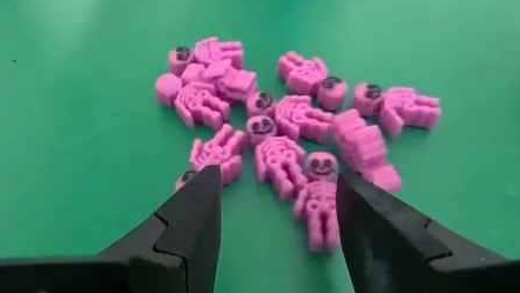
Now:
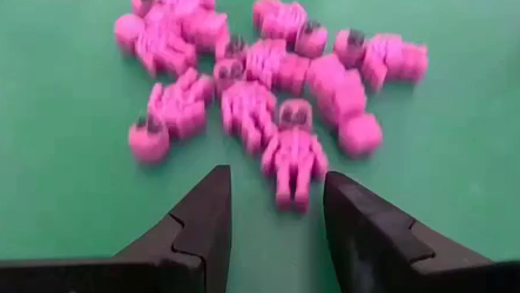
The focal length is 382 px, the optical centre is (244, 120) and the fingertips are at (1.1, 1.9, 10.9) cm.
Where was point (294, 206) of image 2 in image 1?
[326, 250]
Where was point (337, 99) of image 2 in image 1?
[359, 149]
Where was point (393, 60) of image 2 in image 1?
[408, 112]
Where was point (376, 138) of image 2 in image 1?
[396, 184]
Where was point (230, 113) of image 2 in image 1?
[264, 166]
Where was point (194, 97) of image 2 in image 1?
[231, 151]
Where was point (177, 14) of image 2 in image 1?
[211, 73]
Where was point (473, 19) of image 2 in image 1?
[480, 67]
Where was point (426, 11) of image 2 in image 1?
[436, 61]
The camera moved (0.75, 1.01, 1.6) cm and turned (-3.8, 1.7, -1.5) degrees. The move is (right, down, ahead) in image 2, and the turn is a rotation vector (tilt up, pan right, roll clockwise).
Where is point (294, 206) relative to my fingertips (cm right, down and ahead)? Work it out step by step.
Match in image 1: (326, 250)
Lens distortion: small
With the camera's turn undone = (326, 250) rotated by (3.8, -1.7, 1.5) degrees = (310, 224)
Shift in y = 224 - 206 = 18 px
Pixels from centre = 224 - 120 = 104 px
Depth = (focal length · move down - pixels from centre · move ahead) / shift = (382 · 1.01 - 104 · 1.6) / 18 = (385.82 - 166.4) / 18 = 219.42 / 18 = 12.2 cm
Right of the camera = (x - centre x) · depth / focal length = (294 - 244) · 12.2 / 382 = 1.6 cm
Down from the camera = (y - centre y) · depth / focal length = (206 - 120) · 12.2 / 382 = 2.7 cm
From the fingertips = (right, down, depth) - fingertips = (1.6, 2.7, 12.2) - (1.1, 1.9, 10.9) = (0.5, 0.8, 1.3) cm
Would the fingertips close on that exact spot? maybe
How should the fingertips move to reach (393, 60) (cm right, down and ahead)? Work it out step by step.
Match in image 1: (408, 112)
Lens distortion: small
With the camera's turn undone = (408, 112) rotated by (3.8, -1.7, 1.5) degrees = (396, 91)
Shift in y = 91 - 60 = 31 px
Pixels from centre = 91 - 120 = -29 px
Depth = (focal length · move down - pixels from centre · move ahead) / shift = (382 · 1.01 - (-29) · 1.6) / 31 = (385.82 - (-46.4)) / 31 = 432.22 / 31 = 13.9 cm
Right of the camera = (x - centre x) · depth / focal length = (393 - 244) · 13.9 / 382 = 5.4 cm
Down from the camera = (y - centre y) · depth / focal length = (60 - 120) · 13.9 / 382 = -2.2 cm
From the fingertips = (right, down, depth) - fingertips = (5.4, -2.2, 13.9) - (1.1, 1.9, 10.9) = (4.3, -4.1, 3.0) cm
Would the fingertips close on that exact spot? no
